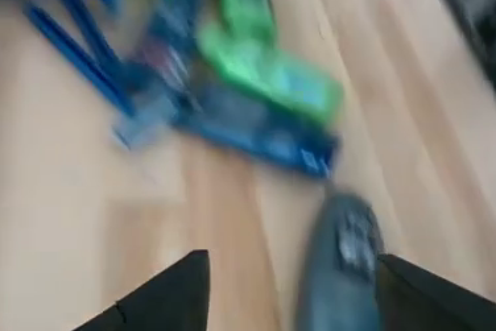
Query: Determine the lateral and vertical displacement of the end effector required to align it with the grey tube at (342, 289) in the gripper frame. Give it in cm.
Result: right by 3.2 centimetres, then down by 5.7 centimetres
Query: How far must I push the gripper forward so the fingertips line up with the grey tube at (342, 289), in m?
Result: 0.081 metres
